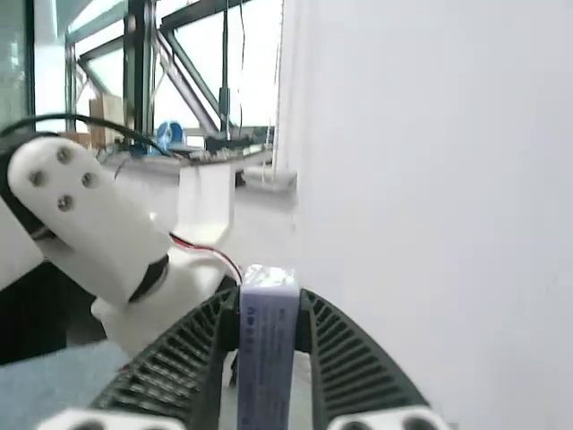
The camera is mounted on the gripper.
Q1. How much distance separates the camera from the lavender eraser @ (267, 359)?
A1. 4.8 in

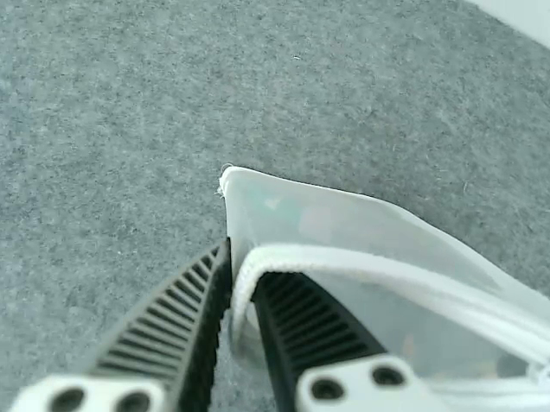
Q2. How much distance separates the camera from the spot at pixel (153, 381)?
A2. 2.9 in

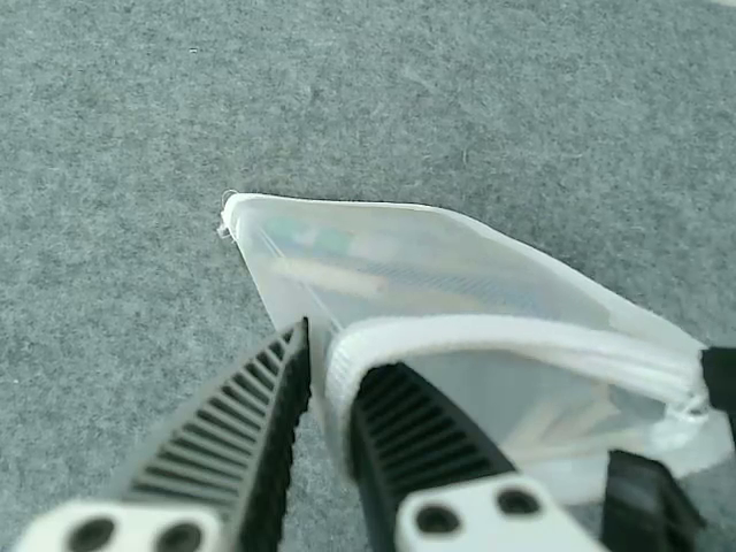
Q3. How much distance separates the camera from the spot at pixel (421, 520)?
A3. 2.9 in

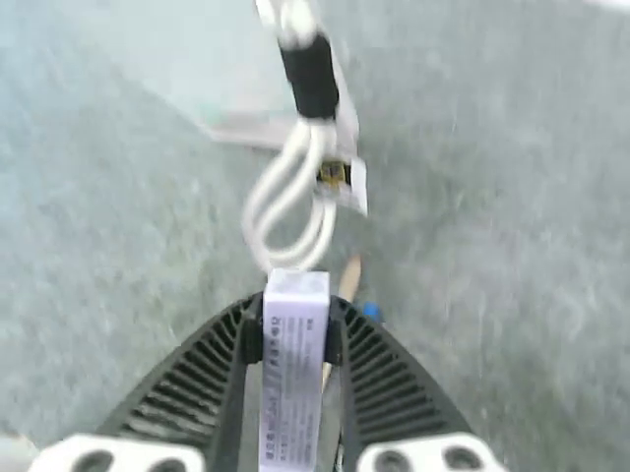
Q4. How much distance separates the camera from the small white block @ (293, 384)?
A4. 4.9 in

